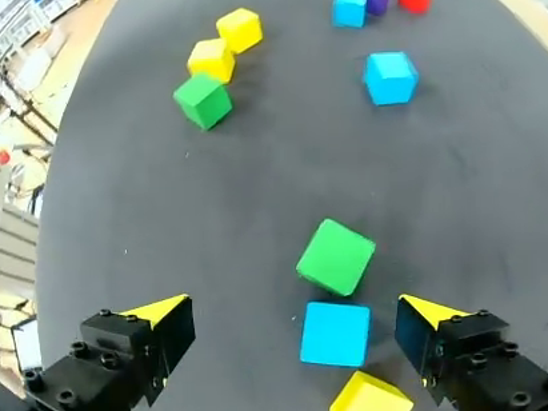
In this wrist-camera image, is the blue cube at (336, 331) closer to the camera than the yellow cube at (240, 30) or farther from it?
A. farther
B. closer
B.
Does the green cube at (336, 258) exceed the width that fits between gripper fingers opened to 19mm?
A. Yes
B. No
A.
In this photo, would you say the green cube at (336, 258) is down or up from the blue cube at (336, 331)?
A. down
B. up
B.
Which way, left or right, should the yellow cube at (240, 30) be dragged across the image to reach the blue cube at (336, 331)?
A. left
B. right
B.
